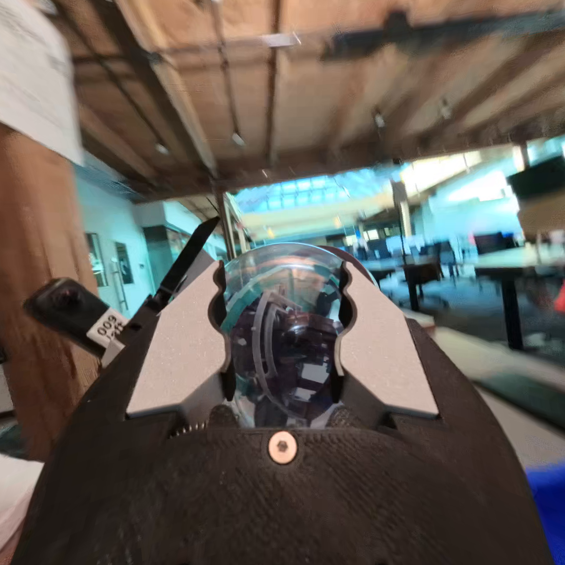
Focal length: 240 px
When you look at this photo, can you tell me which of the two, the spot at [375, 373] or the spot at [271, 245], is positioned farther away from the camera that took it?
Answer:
the spot at [271, 245]
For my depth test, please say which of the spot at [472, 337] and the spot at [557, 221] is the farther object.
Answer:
the spot at [472, 337]
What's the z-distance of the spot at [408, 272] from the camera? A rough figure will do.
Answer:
3.4 m
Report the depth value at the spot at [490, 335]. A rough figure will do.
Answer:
2.3 m
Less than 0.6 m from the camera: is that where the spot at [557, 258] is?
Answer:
no
